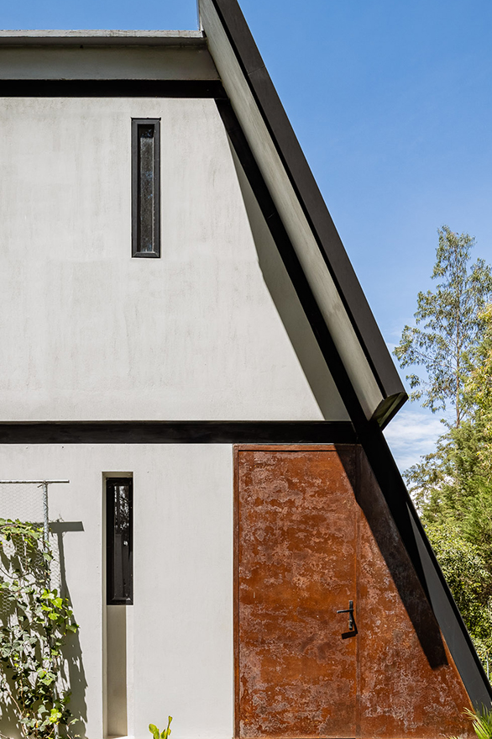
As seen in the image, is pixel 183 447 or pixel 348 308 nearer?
pixel 348 308

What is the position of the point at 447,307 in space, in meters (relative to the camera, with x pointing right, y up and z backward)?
(8.53, 2.63, -23.96)

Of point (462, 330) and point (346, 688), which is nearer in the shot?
point (346, 688)

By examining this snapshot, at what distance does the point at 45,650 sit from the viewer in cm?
435

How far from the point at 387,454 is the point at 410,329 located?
2128 cm

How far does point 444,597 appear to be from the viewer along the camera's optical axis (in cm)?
437

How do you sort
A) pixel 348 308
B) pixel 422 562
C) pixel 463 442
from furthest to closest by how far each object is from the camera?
pixel 463 442 → pixel 422 562 → pixel 348 308

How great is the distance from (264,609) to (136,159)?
12.3 ft

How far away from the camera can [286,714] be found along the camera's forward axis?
168 inches

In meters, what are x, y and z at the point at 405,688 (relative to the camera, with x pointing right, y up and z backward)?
(1.19, -2.38, -4.28)

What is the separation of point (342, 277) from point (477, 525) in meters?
14.2

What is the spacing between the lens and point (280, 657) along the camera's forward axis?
170 inches

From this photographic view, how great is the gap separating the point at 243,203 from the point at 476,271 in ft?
70.4

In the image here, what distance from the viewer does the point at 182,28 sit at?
15.8 feet

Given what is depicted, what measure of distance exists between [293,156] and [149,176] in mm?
1562

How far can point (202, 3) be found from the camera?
4.33 meters

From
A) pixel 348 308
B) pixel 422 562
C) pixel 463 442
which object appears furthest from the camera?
pixel 463 442

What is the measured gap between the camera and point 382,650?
4321 millimetres

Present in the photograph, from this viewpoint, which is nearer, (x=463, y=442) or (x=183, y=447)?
(x=183, y=447)

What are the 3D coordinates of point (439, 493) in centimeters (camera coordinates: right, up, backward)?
(752, -481, -2212)

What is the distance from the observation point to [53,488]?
451 centimetres

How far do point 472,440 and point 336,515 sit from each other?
1741 cm

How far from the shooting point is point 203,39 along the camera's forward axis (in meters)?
4.72
